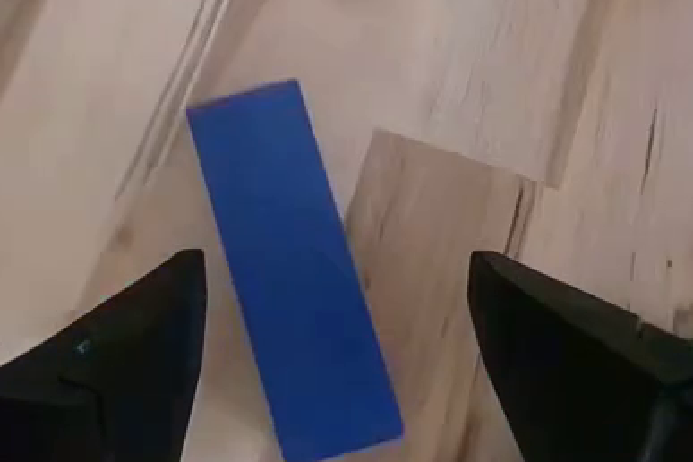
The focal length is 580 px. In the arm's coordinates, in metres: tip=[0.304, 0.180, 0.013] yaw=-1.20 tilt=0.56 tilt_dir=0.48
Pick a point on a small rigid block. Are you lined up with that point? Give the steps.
Small rigid block: pixel (294, 269)
Going straight down, the gripper lands at: (352, 274)
Gap right in the image ≈ -0.013 m
Gap up in the image ≈ 0.001 m
Image right, in the arm's axes = (cos(yaw), sin(yaw)) = (cos(-1.20), sin(-1.20)) = (0.362, -0.932)
Image up, in the arm's axes = (-sin(yaw), cos(yaw)) = (0.932, 0.362)
Move = gap right × image right + gap up × image up = -0.013 × (0.362, -0.932) + 0.001 × (0.932, 0.362) = (-0.004, 0.012) m
New position = tip + move = (0.304, 0.180) + (-0.004, 0.012) = (0.300, 0.192) m
Length of the move = √((-0.004)² + 0.012²) = 0.013 m
Lined up (within 0.02 m)? 0.013 < 0.02, so yes
